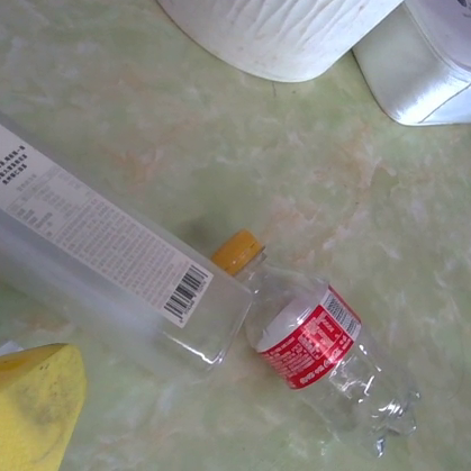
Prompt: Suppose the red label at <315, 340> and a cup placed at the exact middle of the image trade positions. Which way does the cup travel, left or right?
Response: Right

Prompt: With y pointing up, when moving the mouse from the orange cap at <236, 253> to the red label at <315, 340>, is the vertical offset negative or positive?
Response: Negative

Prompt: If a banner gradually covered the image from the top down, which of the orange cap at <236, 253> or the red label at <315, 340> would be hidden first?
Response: The orange cap

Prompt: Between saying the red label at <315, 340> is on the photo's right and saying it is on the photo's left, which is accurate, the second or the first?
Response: The first

